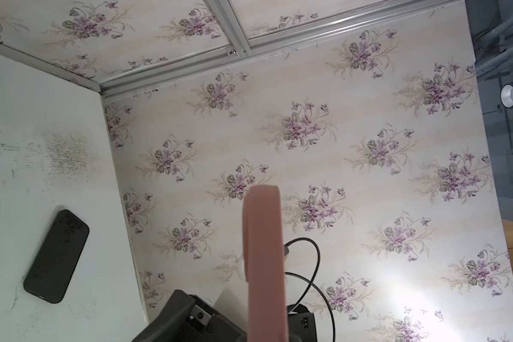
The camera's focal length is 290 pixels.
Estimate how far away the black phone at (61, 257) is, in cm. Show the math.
Physical span ≈ 6.9 cm
Opposite edges: (40, 247), (76, 264)
Span in the image = √((76 − 40)² + (264 − 247)²) = 40 px
Depth = focal length × physical span / span in the image = 290 × 6.9 / 40 = 50.0 cm
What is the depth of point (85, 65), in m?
0.689
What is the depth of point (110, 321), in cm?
63.1
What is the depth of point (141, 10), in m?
0.565
